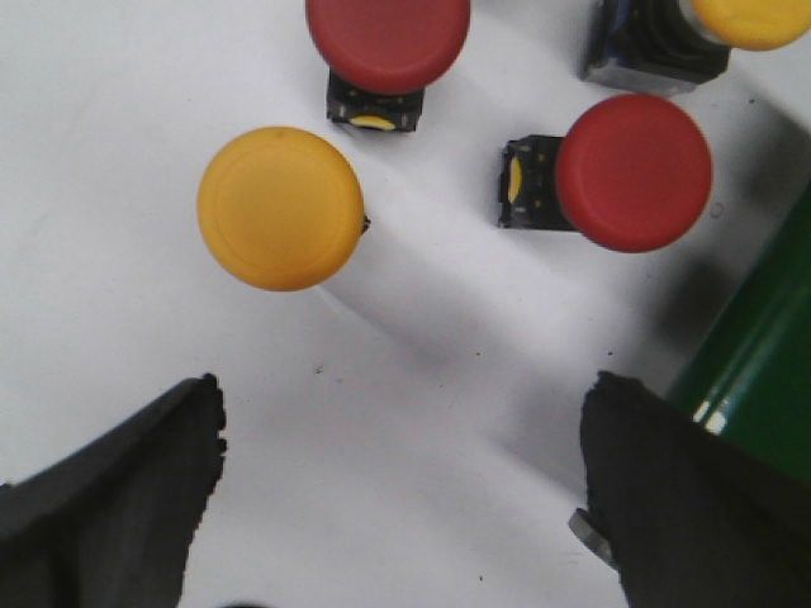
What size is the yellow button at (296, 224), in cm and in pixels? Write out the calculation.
True span ≈ 3.8 cm
Edges: (222, 150), (340, 268)
Span in pixels = sqrt((340 - 222)^2 + (268 - 150)^2) = 167 px
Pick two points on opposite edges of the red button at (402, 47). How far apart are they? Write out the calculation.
True span ≈ 3.3 cm
Edges: (318, 47), (461, 47)
Span in pixels = 461 - 318 = 143 px
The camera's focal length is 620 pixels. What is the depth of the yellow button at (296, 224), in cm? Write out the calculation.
Distance from the camera = focal length * true span / span in pixels = 620 * 3.8 / 167 = 14.1 cm
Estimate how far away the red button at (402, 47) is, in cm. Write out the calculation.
Distance from the camera = focal length * true span / span in pixels = 620 * 3.3 / 143 = 14.3 cm
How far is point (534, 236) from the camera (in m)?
0.227
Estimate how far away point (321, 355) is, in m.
0.222
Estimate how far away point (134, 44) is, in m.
0.210
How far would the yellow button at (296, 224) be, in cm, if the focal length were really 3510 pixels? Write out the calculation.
Distance from the camera = focal length * true span / span in pixels = 3510 * 3.8 / 167 = 79.9 cm
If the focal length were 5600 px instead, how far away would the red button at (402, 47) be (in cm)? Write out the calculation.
Distance from the camera = focal length * true span / span in pixels = 5600 * 3.3 / 143 = 129.2 cm
